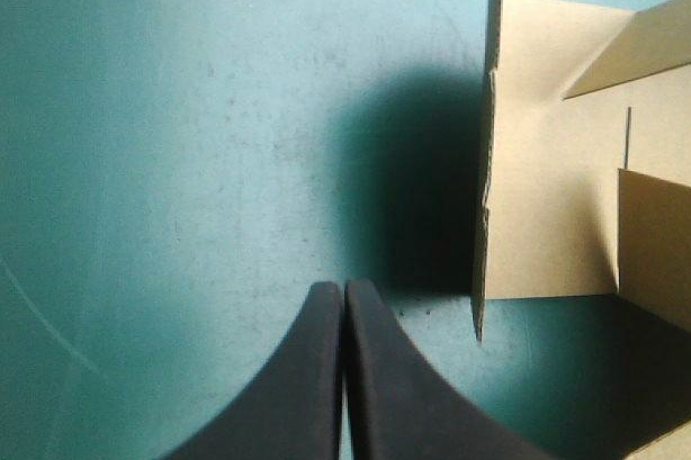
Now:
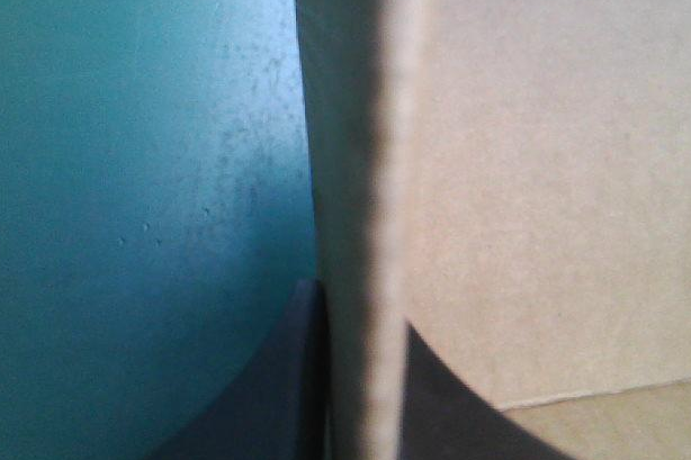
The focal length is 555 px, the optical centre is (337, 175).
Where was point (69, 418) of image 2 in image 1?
out of view
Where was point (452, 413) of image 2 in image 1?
on the gripper
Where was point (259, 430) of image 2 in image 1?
on the gripper
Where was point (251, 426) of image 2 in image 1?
on the gripper
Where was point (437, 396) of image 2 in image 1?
on the gripper
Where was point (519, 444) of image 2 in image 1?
on the gripper
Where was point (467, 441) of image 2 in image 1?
on the gripper
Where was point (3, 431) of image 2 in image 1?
out of view
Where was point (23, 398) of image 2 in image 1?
out of view
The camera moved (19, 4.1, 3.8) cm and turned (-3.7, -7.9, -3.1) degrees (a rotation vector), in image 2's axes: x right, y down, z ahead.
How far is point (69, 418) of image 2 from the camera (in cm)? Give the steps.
In image 1: out of view, so can't triangulate
Estimated depth ≈ 26.6 cm
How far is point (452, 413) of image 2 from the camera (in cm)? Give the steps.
In image 1: it moves with the camera, so can't triangulate
Estimated depth ≈ 7.0 cm
